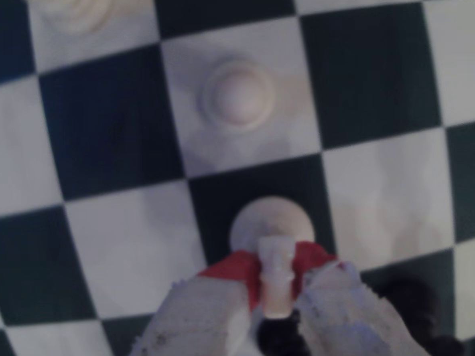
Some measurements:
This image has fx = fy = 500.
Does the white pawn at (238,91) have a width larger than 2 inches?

No

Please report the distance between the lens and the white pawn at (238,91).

Its depth is about 11.7 centimeters.

